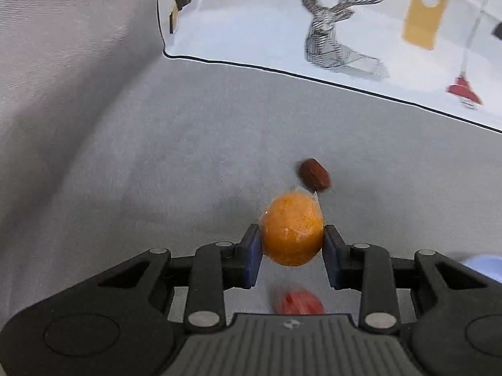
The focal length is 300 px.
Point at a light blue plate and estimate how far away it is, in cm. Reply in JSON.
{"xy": [494, 267], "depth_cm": 24.7}
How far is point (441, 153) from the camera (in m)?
0.34
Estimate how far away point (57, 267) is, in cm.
16.9
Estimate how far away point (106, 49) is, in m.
0.18
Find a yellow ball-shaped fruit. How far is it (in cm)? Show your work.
Location: (293, 222)
Edge pixels: (288, 192), (296, 265)
Span in the image = sqrt((296 - 288)^2 + (265 - 192)^2) = 73 px
True span: about 3.7 cm
Depth = focal length * true span / span in the image = 300 * 3.7 / 73 = 15.2 cm
